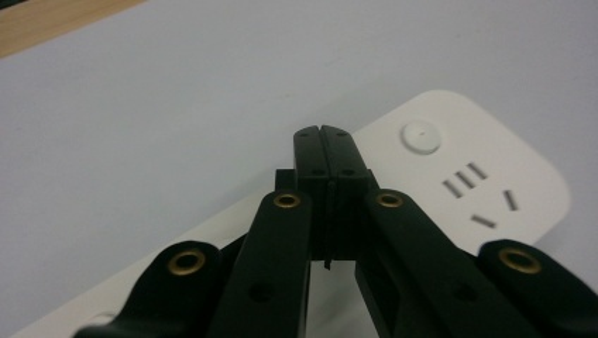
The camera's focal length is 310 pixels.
Of pixel (425, 110) and pixel (349, 228), which is a longer way from the camera?
A) pixel (425, 110)
B) pixel (349, 228)

A) pixel (425, 110)

As seen in the photo, which lies farther from the camera: pixel (522, 183) or pixel (13, 245)?
A) pixel (522, 183)
B) pixel (13, 245)

B) pixel (13, 245)

I need to know: is pixel (44, 110) over 7.9 cm from the camera?
A) Yes
B) No

A) Yes

Which object lies further away from the lens, pixel (319, 27) or pixel (292, 210)?
A) pixel (292, 210)
B) pixel (319, 27)

B) pixel (319, 27)

What's the straight distance from pixel (425, 110) over to pixel (349, 228)?
A) 4.7 cm
B) 3.2 cm
C) 7.0 cm
D) 10.5 cm

C) 7.0 cm

distance pixel (319, 27) and pixel (292, 210)
A) 16.8 cm
B) 45.7 cm
C) 27.7 cm

A) 16.8 cm

What's the distance between pixel (522, 183) and pixel (13, 245)?
A) 45.6 cm
B) 21.3 cm

B) 21.3 cm

